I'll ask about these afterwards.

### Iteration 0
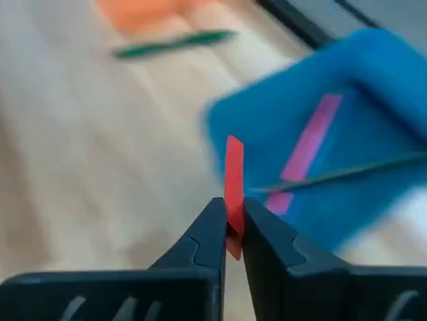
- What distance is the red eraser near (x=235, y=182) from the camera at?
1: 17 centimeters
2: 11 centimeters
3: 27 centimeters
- 2: 11 centimeters
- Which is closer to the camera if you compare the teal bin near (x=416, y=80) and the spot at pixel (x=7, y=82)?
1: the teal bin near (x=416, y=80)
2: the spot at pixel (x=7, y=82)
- 1: the teal bin near (x=416, y=80)
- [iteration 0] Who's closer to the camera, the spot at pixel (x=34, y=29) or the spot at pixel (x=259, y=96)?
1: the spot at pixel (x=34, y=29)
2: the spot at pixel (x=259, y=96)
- 2: the spot at pixel (x=259, y=96)
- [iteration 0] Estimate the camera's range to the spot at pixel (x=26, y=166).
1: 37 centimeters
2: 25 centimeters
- 2: 25 centimeters

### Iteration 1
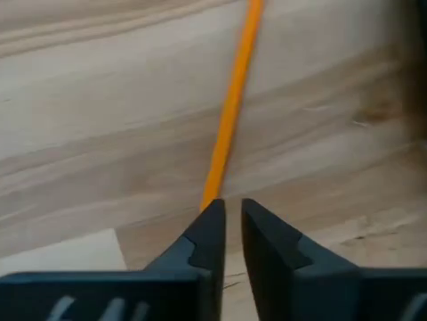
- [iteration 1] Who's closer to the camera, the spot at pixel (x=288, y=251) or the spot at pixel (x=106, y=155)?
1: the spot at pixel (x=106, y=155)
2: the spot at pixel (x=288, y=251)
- 2: the spot at pixel (x=288, y=251)
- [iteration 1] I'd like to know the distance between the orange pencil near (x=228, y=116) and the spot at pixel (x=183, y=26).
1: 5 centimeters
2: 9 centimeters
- 1: 5 centimeters
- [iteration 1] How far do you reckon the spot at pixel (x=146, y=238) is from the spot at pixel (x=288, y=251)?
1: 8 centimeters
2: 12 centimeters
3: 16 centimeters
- 2: 12 centimeters
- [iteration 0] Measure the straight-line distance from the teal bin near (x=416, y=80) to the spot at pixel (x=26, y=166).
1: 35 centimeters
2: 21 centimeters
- 1: 35 centimeters
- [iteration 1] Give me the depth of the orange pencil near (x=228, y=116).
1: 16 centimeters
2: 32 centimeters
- 1: 16 centimeters
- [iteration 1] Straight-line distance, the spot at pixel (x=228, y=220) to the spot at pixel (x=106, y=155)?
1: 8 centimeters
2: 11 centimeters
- 1: 8 centimeters
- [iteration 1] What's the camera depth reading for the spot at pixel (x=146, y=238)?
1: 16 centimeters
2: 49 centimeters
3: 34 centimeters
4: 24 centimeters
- 1: 16 centimeters
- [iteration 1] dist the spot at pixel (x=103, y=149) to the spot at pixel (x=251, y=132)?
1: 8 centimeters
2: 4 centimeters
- 1: 8 centimeters
